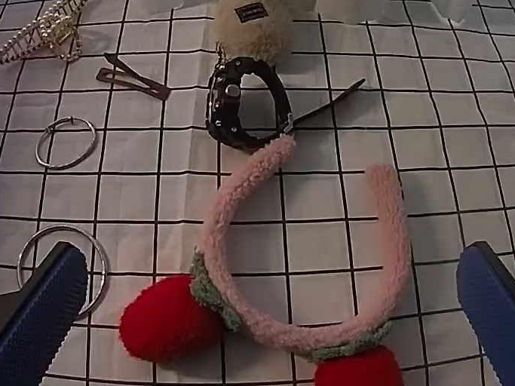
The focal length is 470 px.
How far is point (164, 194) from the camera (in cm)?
33.9
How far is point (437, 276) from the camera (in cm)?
32.3
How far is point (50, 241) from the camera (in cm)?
31.3
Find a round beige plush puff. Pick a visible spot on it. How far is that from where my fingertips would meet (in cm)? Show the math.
Where the fingertips would meet: at (275, 255), depth ≈ 12.9 cm
Round beige plush puff: at (251, 24), depth ≈ 37.7 cm
Ahead = object depth − fingertip depth = 37.7 − 12.9 = 24.8 cm
Right of the fingertips ≈ -1.8 cm
Down from the fingertips ≈ -12.2 cm
Total distance = √(ahead² + right² + down²) = √(24.8² + (-1.8)² + (-12.2)²) = 27.7 cm
